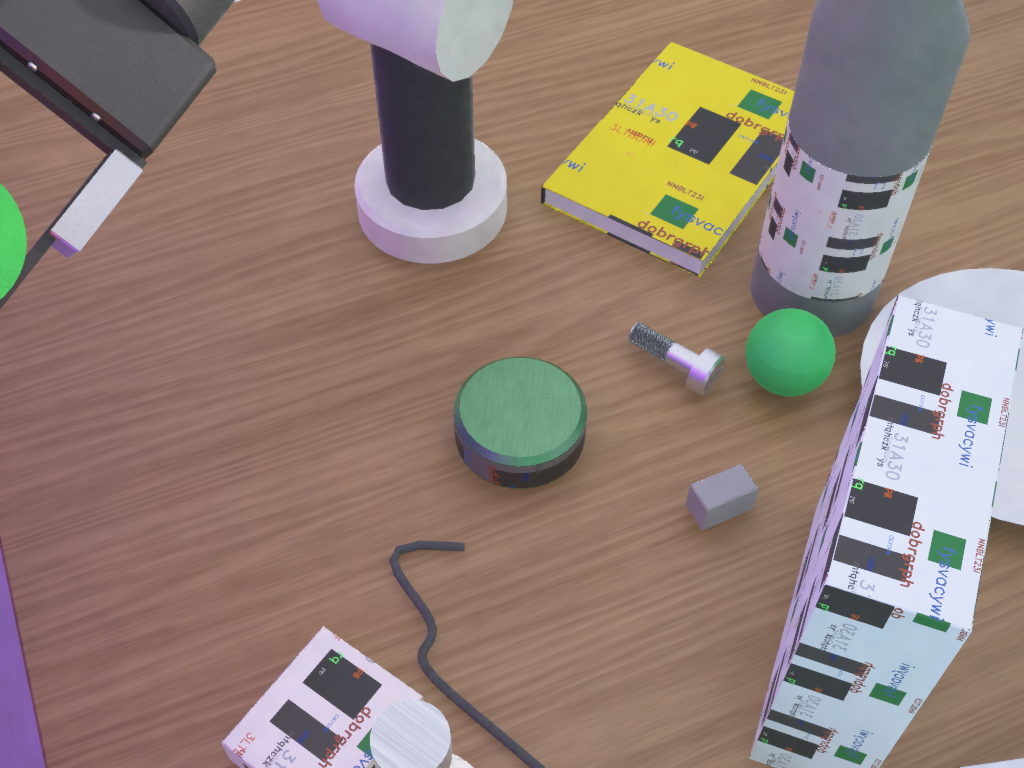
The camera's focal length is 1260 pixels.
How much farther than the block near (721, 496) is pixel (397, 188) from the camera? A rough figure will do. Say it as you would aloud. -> thirteen centimetres
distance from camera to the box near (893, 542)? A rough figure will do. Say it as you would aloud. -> fifty-four centimetres
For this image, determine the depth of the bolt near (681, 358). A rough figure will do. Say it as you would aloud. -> eighty-four centimetres
